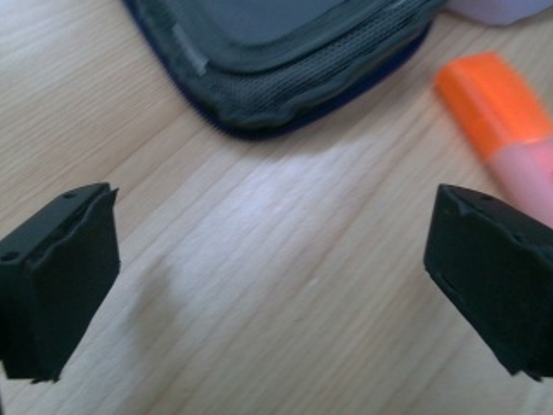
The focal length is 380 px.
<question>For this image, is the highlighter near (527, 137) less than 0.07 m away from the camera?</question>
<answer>no</answer>
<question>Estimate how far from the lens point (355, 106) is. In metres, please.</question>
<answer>Looks like 0.151 m.</answer>
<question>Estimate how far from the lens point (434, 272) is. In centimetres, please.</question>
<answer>Depth: 9.8 cm.</answer>
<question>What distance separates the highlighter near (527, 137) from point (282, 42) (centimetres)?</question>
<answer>They're about 9.0 cm apart.</answer>
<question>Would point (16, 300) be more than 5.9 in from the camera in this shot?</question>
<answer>no</answer>
